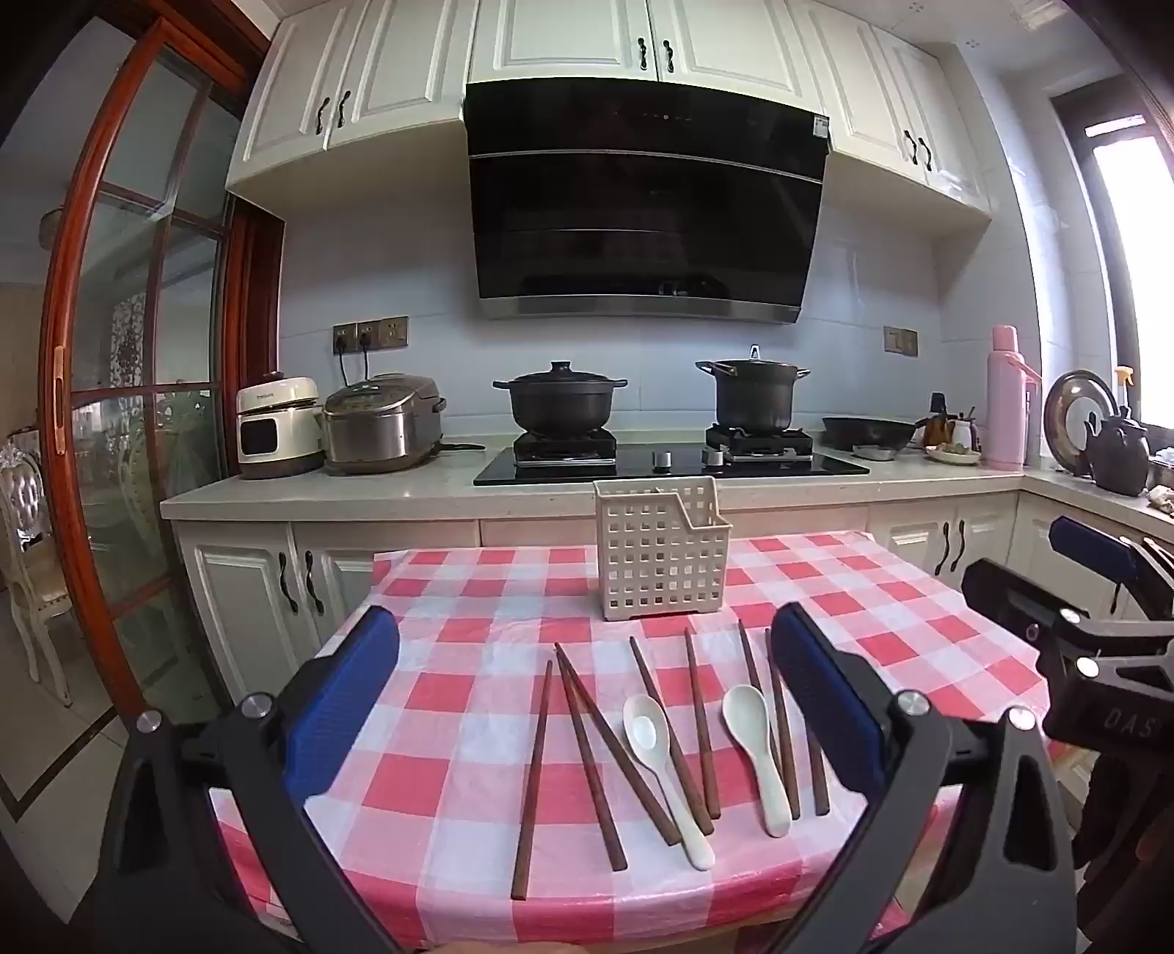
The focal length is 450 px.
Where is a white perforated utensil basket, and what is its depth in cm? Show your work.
Position in the image: (662, 534)
Edge pixels: (597, 551), (727, 544)
Span in pixels = √((727 − 597)² + (551 − 544)²) = 130 px
True span ≈ 14.6 cm
Depth = focal length × true span ÷ span in pixels = 450 × 14.6 ÷ 130 = 50.5 cm
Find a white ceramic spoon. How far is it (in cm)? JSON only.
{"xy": [646, 723], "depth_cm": 31.3}
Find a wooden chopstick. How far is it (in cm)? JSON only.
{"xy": [695, 803], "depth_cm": 23.5}
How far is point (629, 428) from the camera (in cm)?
131.5
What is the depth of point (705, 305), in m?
1.15
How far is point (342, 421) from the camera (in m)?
0.88
